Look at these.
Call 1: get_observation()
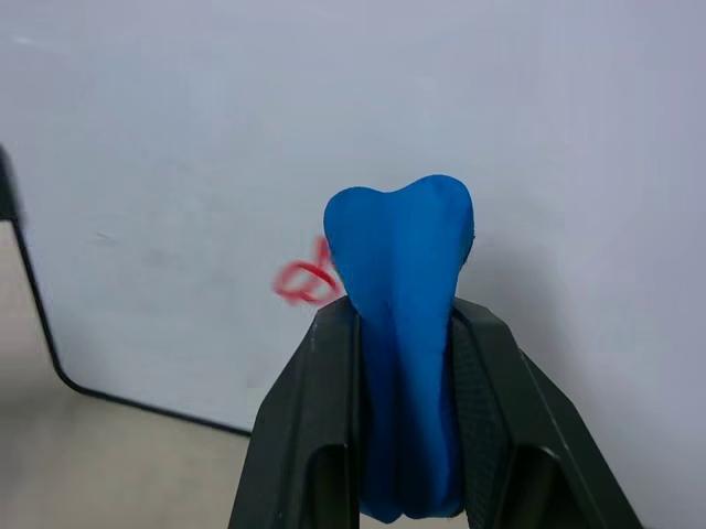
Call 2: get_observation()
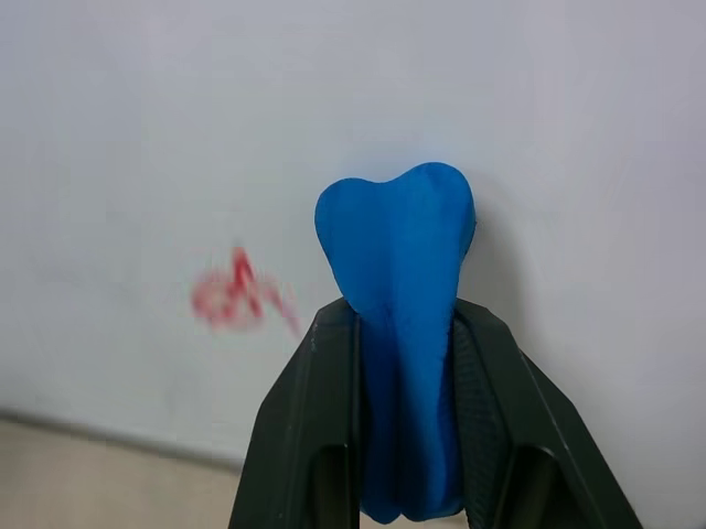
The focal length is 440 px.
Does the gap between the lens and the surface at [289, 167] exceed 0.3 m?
No

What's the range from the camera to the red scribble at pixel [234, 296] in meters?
0.133

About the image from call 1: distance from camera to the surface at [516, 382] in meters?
0.065

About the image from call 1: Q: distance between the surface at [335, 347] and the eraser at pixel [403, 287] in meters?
0.021

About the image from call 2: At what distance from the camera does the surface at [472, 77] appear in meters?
0.095

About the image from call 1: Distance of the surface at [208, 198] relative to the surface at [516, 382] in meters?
0.117

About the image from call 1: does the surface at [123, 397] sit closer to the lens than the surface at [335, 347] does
No

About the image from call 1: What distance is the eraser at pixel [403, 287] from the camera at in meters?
0.085

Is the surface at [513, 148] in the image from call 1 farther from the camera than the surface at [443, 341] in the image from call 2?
Yes

